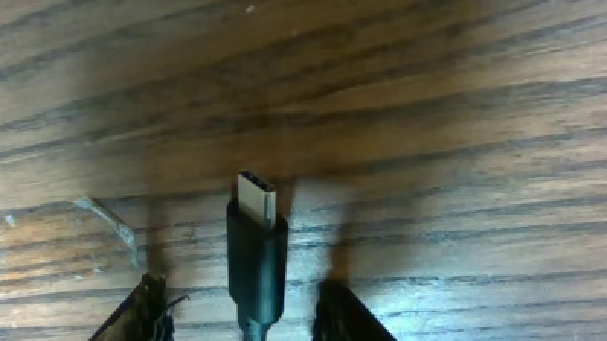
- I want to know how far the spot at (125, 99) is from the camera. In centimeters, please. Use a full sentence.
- Relative to the camera, the spot at (125, 99) sits at a depth of 7.9 cm.
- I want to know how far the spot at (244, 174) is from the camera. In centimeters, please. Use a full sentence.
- Relative to the camera, the spot at (244, 174) sits at a depth of 8.4 cm.
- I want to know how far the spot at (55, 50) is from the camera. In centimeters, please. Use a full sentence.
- Relative to the camera, the spot at (55, 50) sits at a depth of 7.5 cm.
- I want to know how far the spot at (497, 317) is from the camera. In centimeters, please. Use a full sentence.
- Relative to the camera, the spot at (497, 317) sits at a depth of 10.0 cm.
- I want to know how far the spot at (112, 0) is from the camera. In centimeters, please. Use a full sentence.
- Relative to the camera, the spot at (112, 0) sits at a depth of 7.1 cm.
